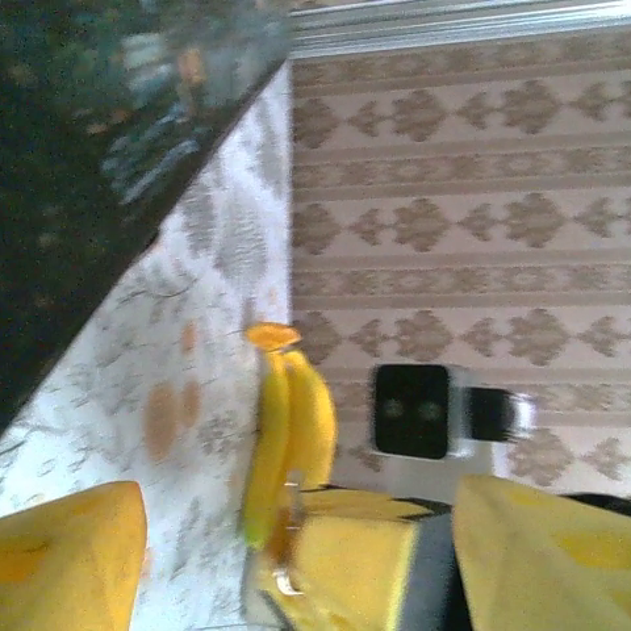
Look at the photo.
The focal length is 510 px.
how far sideways is the yellow banana at (274,408) from the tool tip
Answer in cm. Leave out the unit. Count right as positive.
-1.8
what depth is the yellow banana at (274,408) at
Answer in cm. Leave out the unit.
45.0
